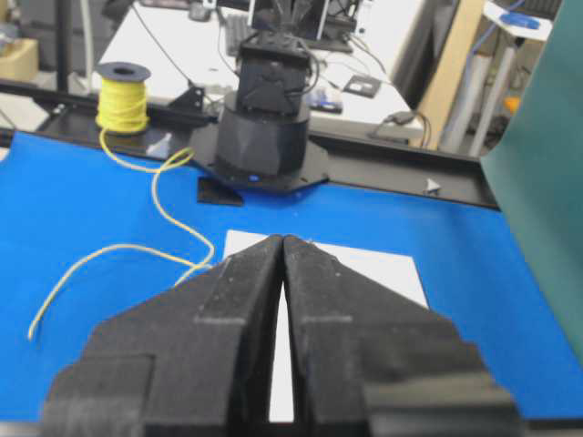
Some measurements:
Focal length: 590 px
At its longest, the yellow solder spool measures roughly 10 cm.
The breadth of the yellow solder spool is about 6 cm.
